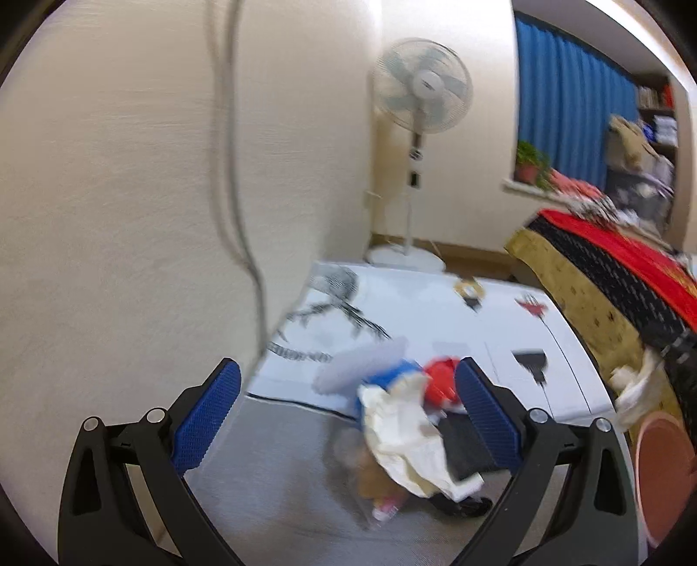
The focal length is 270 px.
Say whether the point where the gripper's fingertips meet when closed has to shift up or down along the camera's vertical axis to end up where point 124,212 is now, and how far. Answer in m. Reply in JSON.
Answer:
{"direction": "up", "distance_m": 0.074}

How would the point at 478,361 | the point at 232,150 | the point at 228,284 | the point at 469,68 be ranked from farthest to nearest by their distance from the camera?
the point at 469,68
the point at 478,361
the point at 228,284
the point at 232,150

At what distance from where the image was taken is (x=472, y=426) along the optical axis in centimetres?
20.0

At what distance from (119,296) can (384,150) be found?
1.42m

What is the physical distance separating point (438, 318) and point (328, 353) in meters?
0.18

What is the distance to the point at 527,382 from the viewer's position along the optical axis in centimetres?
26.8

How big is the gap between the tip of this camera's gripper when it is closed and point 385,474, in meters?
0.11

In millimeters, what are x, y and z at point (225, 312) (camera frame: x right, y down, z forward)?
(-113, 25, 224)

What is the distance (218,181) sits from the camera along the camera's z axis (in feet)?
0.61

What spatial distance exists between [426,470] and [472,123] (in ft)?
4.95

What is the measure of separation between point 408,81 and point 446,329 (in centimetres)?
100.3

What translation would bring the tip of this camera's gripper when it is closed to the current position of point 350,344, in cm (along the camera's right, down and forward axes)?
(0.1, 4.2, 20.7)

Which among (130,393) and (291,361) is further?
(291,361)

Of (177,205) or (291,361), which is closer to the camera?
(177,205)

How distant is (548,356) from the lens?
11.94 inches

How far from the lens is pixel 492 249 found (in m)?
1.45

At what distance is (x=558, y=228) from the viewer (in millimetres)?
710

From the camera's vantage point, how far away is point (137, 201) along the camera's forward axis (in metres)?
0.11

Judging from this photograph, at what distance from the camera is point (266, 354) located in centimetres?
31.1

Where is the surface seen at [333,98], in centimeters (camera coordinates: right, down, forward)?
(-3.2, -37.3, 44.4)

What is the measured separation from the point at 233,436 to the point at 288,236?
257 millimetres

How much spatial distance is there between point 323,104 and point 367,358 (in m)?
0.41

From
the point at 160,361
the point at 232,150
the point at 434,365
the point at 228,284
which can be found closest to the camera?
the point at 160,361

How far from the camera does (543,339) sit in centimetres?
33.6

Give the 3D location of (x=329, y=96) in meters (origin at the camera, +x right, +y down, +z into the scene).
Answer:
(-0.038, -0.355, 0.414)

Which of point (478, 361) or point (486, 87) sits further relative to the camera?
point (486, 87)

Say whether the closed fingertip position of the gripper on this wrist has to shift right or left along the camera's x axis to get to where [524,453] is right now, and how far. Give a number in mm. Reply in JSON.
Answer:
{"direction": "right", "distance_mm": 50}
